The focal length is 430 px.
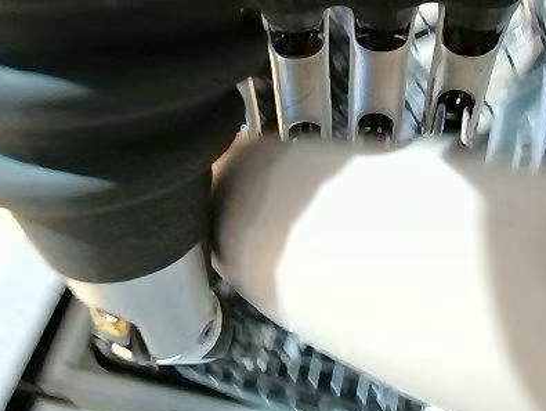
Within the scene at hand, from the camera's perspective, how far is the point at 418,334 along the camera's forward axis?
79 millimetres

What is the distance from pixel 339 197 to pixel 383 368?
37 millimetres

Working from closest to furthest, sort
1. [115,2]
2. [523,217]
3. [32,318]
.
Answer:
1. [115,2]
2. [523,217]
3. [32,318]

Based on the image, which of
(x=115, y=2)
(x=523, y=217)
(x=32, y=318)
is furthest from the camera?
(x=32, y=318)

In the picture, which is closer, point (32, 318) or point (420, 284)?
point (420, 284)

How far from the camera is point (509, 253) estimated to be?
0.071 m

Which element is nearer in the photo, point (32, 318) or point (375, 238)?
point (375, 238)

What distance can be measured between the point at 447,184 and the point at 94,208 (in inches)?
2.50

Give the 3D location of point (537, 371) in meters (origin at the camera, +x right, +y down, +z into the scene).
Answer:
(0.042, 0.026, 0.065)

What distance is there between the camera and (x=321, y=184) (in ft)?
0.314

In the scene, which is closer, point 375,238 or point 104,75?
point 104,75

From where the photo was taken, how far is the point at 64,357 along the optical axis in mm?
313

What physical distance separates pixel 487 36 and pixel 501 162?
2.21 inches

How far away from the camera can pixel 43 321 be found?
0.976 feet

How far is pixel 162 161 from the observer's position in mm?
74

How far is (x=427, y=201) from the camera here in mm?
83

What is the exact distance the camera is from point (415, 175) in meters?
0.087

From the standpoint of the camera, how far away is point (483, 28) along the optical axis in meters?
0.112

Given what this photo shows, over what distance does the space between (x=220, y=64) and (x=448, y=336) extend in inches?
2.31

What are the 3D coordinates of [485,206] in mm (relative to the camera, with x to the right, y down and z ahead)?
(38, 0, 76)

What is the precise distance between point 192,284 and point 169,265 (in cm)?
1.3

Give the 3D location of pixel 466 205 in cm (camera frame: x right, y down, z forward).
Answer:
(3.6, 0.0, 7.9)
